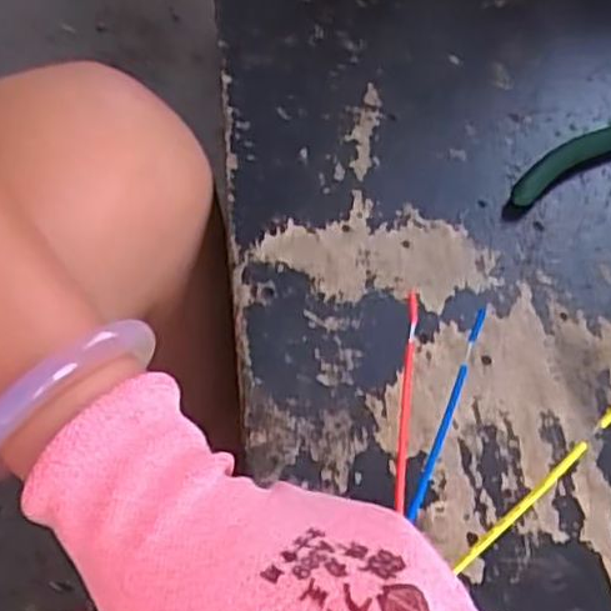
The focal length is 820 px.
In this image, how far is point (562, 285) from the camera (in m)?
0.369

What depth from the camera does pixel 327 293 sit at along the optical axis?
1.172 feet

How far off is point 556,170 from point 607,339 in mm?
97

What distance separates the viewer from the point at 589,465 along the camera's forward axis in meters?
0.318

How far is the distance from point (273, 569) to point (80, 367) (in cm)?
8.3

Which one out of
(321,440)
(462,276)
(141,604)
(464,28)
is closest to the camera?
(141,604)

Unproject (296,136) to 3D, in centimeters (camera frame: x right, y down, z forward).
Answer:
(-0.4, -8.4, 41.1)

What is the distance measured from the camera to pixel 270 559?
0.681 feet

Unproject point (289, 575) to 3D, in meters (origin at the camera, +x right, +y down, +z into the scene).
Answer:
(-0.004, 0.066, 0.203)

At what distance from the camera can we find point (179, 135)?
0.361 meters

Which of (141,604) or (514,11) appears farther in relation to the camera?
(514,11)

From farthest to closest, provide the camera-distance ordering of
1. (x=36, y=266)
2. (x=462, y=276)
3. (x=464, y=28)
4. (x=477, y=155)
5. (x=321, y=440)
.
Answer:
(x=464, y=28), (x=477, y=155), (x=462, y=276), (x=321, y=440), (x=36, y=266)

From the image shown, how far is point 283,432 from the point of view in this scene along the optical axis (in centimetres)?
31.9

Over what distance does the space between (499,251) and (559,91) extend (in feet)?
0.401

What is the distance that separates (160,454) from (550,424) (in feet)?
0.559

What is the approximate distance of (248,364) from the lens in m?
0.334

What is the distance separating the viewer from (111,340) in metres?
0.248

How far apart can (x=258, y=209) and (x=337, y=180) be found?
0.043 metres

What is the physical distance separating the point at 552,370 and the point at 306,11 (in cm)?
24.9

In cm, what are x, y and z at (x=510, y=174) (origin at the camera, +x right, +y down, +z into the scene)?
(10.1, -6.5, 40.1)

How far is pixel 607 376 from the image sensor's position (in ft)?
1.125

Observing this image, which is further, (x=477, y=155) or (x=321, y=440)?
(x=477, y=155)
